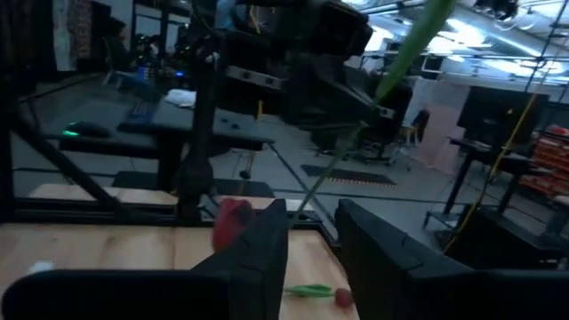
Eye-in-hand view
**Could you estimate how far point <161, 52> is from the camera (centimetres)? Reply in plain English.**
In this image, the depth of point <161, 52> is roughly 437 centimetres.

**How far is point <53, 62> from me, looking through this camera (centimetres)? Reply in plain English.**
Along the camera's viewing axis, point <53, 62> is 437 centimetres out.

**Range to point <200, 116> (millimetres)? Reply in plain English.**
Point <200, 116> lies at roughly 621 millimetres from the camera.

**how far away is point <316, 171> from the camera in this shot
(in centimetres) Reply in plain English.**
Relative to the camera, point <316, 171> sits at a depth of 387 centimetres.

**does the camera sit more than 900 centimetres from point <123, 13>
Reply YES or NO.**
NO

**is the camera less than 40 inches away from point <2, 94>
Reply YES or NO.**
YES

